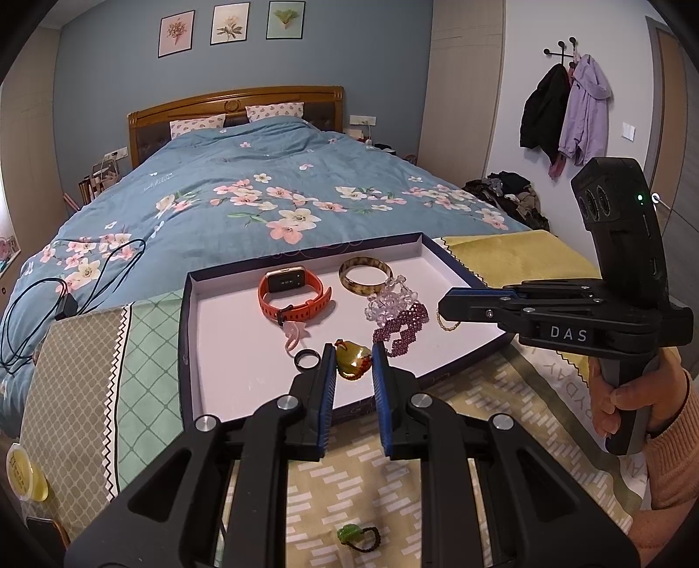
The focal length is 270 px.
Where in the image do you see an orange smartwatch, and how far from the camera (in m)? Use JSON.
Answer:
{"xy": [292, 297], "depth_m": 0.277}

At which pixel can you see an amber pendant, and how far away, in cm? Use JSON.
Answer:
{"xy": [353, 358], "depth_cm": 12.3}

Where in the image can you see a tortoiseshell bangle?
(365, 275)

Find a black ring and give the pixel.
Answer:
(308, 359)

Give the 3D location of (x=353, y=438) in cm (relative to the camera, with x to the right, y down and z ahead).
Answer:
(0.1, 11.1, 16.7)

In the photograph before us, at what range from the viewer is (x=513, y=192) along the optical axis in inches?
56.58

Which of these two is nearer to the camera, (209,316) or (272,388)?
(272,388)

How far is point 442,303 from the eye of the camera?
183mm

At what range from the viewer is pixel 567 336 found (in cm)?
9.6

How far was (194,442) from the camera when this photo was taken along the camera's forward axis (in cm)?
5.7

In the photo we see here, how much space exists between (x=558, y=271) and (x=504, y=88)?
186.4 centimetres

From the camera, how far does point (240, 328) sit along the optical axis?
23.8 cm

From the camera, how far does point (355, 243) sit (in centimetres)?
32.4

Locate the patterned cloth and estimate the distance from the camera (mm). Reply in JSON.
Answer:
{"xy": [341, 490], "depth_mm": 135}

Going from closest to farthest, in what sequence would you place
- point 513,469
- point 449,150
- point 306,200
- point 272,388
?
point 513,469 < point 272,388 < point 306,200 < point 449,150

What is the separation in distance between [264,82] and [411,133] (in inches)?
58.73

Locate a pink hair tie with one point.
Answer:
(294,334)

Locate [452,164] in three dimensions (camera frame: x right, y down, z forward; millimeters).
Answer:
(890, -1035, 2107)

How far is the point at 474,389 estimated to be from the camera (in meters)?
0.202

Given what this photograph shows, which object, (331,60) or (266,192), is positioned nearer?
(266,192)

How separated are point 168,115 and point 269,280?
85.20 inches

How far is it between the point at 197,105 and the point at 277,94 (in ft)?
2.108

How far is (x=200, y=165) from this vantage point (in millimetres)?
885
